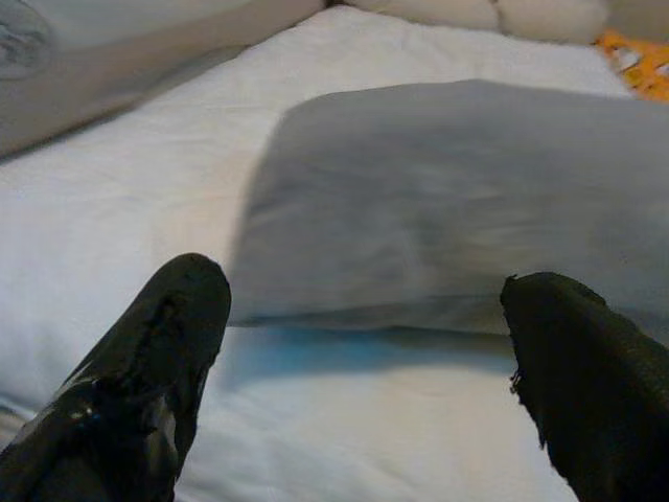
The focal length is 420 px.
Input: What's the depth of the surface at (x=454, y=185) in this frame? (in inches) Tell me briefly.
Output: The surface at (x=454, y=185) appears at a camera distance of 7.6 inches.
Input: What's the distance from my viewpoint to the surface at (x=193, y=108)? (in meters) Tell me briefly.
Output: Seen from the camera, the surface at (x=193, y=108) lies at a depth of 0.569 meters.
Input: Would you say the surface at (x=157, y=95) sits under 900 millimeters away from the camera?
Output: Yes.
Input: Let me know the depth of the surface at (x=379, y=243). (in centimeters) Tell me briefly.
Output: Seen from the camera, the surface at (x=379, y=243) lies at a depth of 19.4 centimeters.
